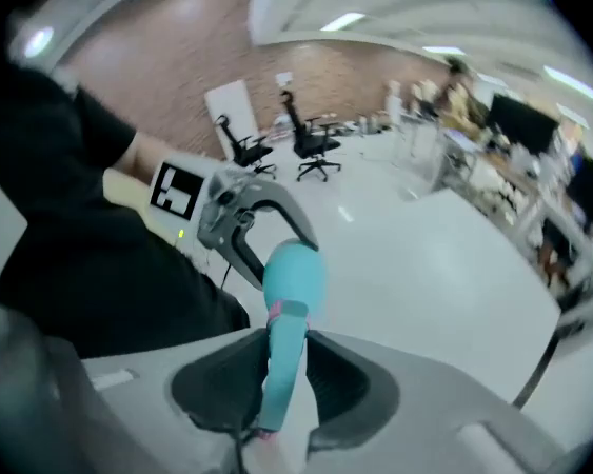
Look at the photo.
- pixel column 401, row 200 vs pixel column 200, row 153, which is further away
(A) pixel column 200, row 153
(B) pixel column 401, row 200
- (A) pixel column 200, row 153
- pixel column 348, row 329 vs pixel column 330, row 208, which is further away
(A) pixel column 348, row 329
(B) pixel column 330, row 208
- (B) pixel column 330, row 208
- How far is pixel column 221, row 111 from where the picture was taken?
(A) 1.12 m
(B) 2.85 m
(C) 1.79 m
- (B) 2.85 m
- How far off is pixel column 220, row 136 from whoever took this picture?
(A) 3.26 m
(B) 6.33 m
- (A) 3.26 m
- If I'm looking through this camera, how far away is pixel column 162, row 126?
(A) 2.66 m
(B) 5.70 m
- (A) 2.66 m
